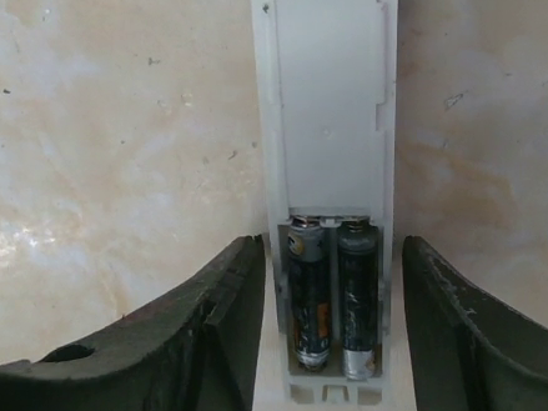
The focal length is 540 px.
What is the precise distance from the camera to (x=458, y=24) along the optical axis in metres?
0.120

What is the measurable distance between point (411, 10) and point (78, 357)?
0.098m

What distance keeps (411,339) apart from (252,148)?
0.208 ft

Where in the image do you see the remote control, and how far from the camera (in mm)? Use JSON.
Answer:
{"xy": [328, 58], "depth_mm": 108}

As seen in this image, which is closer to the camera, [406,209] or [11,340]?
[406,209]

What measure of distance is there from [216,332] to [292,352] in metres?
0.058

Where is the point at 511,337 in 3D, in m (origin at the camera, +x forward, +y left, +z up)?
(0.078, -0.035, -0.020)

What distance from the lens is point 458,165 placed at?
13.5 centimetres

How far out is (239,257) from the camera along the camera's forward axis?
0.125 meters

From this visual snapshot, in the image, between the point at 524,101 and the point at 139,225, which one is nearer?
the point at 524,101

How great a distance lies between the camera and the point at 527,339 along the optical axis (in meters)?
0.077

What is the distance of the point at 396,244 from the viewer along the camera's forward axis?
0.490 feet

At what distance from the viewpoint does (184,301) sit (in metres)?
0.099

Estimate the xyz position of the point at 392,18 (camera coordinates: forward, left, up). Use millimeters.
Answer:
(102, -23, 37)

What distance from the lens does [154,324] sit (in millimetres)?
91

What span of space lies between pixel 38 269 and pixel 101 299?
2.1 centimetres

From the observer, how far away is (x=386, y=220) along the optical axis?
12.3cm

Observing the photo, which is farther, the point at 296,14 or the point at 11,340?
the point at 11,340

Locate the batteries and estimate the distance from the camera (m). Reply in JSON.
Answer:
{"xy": [310, 295], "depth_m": 0.134}
